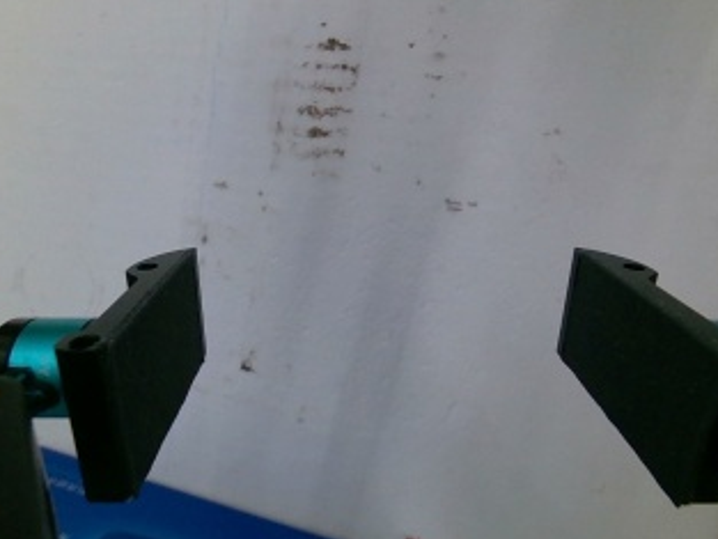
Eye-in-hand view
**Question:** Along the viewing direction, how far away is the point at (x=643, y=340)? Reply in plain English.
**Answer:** The depth is 83 millimetres.

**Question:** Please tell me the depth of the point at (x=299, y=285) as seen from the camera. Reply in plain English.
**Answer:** 274 millimetres, roughly.

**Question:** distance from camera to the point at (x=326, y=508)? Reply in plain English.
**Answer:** It's about 285 millimetres away.

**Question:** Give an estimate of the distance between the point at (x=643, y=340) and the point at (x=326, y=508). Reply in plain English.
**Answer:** I get 247 millimetres.

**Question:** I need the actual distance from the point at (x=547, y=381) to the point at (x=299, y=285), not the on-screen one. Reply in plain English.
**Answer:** Around 140 millimetres.

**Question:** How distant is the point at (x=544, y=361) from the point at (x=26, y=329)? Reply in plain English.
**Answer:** Somewhere around 237 millimetres.

